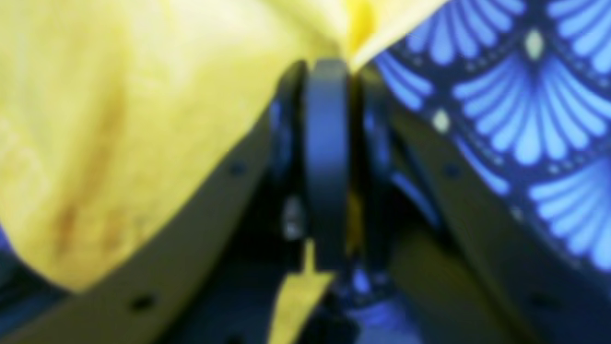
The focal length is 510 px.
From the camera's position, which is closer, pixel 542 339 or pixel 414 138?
pixel 542 339

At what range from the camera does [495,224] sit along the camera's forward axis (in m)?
0.071

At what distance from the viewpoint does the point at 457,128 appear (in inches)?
4.27

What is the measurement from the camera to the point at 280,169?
0.089 metres

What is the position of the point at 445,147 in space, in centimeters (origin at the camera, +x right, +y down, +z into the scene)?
(2.5, -0.4, 8.7)

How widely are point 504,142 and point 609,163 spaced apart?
0.021 m

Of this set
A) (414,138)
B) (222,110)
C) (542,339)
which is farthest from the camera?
(222,110)

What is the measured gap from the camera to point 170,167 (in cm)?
12.9

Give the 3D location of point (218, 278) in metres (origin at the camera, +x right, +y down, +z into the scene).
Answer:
(-0.011, 0.013, 0.065)

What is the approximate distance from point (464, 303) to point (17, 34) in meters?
0.135

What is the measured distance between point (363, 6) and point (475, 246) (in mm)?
63

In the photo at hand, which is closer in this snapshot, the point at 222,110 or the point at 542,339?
the point at 542,339

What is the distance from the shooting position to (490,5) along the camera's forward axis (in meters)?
0.101

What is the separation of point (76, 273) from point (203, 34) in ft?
0.247

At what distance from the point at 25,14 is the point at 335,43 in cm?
8.7

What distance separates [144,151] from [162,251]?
6.9 centimetres

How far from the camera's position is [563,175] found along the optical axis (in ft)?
0.336

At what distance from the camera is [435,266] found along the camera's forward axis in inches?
3.00

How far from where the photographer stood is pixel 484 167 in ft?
0.353

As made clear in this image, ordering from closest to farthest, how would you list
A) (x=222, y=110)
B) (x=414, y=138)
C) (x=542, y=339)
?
(x=542, y=339)
(x=414, y=138)
(x=222, y=110)

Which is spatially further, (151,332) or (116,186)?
(116,186)

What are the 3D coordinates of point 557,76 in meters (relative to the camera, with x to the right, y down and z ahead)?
(0.052, -0.020, 0.099)

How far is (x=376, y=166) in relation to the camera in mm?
90
